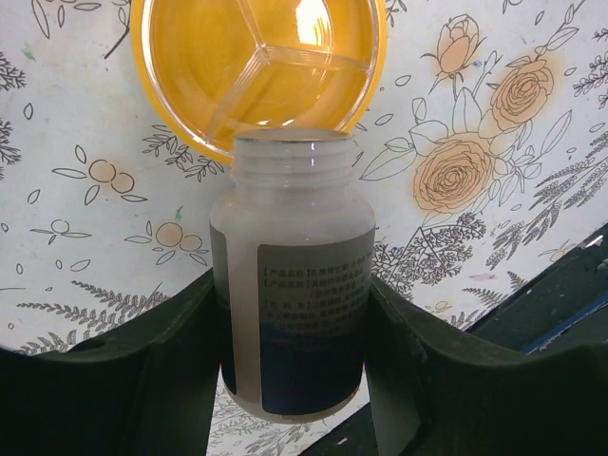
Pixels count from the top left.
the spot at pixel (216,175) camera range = 14.6 cm
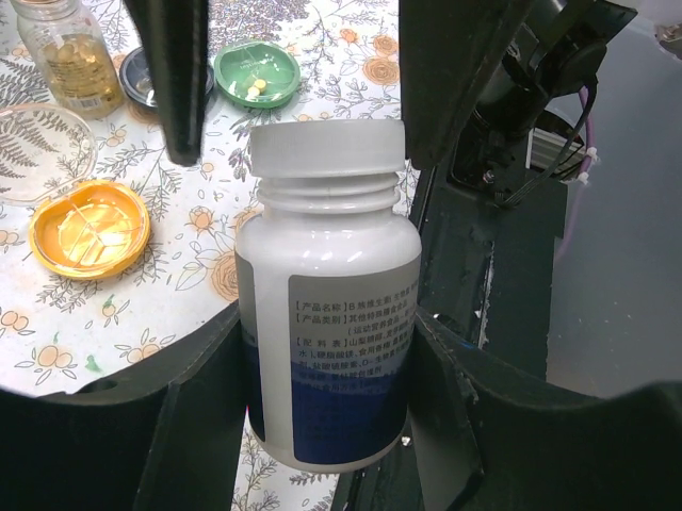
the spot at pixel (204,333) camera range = 10.7 cm
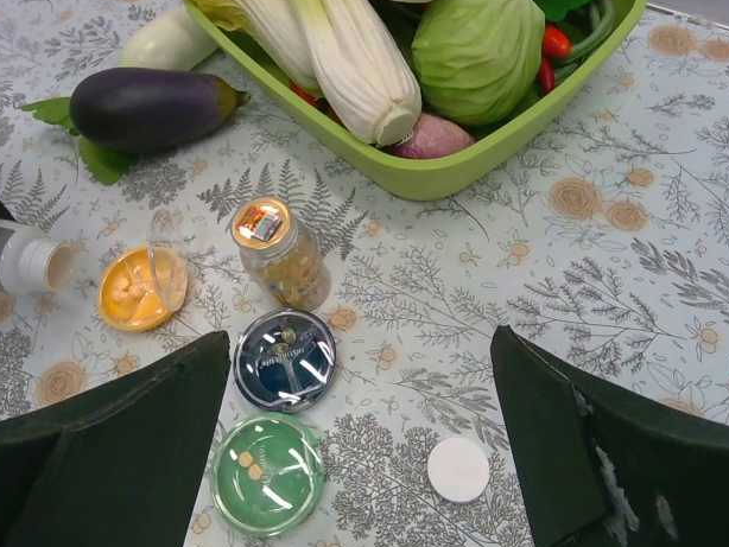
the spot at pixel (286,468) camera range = 30.1 cm
